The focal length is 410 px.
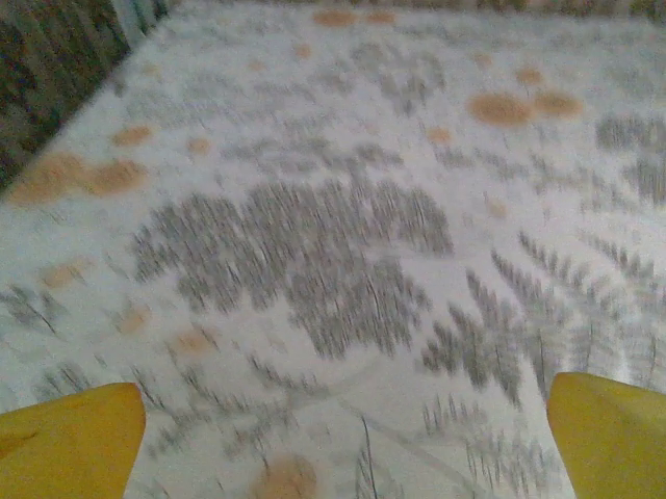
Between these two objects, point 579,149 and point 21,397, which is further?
point 579,149

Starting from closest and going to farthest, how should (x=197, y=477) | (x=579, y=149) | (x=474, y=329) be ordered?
(x=197, y=477), (x=474, y=329), (x=579, y=149)

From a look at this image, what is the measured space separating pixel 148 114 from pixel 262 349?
193mm

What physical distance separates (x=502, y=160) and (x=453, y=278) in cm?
9.4

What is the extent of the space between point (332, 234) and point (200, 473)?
115mm

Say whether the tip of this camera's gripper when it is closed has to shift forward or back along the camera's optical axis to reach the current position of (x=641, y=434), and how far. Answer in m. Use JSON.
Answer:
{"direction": "back", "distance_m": 0.028}

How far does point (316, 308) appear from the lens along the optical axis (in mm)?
175

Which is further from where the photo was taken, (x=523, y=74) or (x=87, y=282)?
(x=523, y=74)

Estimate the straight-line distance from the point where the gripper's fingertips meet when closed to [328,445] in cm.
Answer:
5.8

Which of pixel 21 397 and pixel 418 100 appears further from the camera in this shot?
pixel 418 100

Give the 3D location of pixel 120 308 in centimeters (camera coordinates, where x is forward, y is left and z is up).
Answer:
(17.6, 9.4, -2.5)

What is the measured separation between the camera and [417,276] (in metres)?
0.185

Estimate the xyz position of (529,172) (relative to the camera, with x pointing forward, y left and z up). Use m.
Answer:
(0.229, -0.109, 0.044)

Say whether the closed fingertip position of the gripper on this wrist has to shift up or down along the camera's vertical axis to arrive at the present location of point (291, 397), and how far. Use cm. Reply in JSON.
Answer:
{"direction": "down", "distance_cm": 2.1}

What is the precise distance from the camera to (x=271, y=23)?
355mm

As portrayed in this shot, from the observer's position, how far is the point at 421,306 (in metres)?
0.175

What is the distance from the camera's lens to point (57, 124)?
0.337 metres

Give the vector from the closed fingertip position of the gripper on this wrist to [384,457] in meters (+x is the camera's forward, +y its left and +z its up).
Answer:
(0.044, -0.015, -0.037)

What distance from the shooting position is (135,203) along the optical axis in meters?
0.216

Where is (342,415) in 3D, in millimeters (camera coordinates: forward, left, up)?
(147, -2, -60)

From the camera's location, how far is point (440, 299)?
6.97 inches

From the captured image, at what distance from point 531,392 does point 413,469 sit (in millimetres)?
54

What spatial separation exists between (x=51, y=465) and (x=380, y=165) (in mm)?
200

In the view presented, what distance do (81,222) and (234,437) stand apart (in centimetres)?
14.1

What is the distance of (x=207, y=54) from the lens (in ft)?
1.050

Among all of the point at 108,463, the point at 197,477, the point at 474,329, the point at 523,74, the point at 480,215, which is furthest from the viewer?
the point at 523,74

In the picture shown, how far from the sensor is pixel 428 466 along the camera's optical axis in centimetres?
13.6
